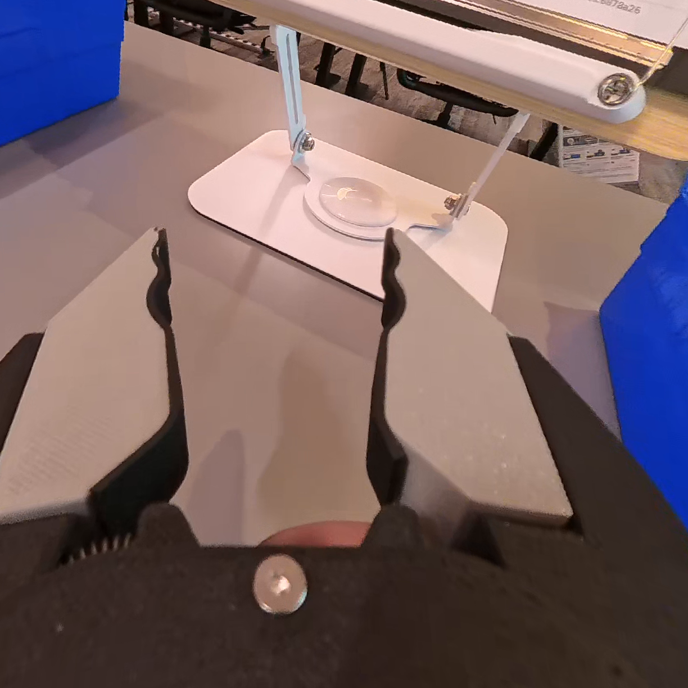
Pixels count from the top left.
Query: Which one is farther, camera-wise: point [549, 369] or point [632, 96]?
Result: Point [632, 96].
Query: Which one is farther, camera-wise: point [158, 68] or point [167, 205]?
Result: Point [158, 68].
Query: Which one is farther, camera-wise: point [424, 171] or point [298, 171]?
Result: Point [424, 171].
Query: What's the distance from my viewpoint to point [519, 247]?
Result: 37.7cm.
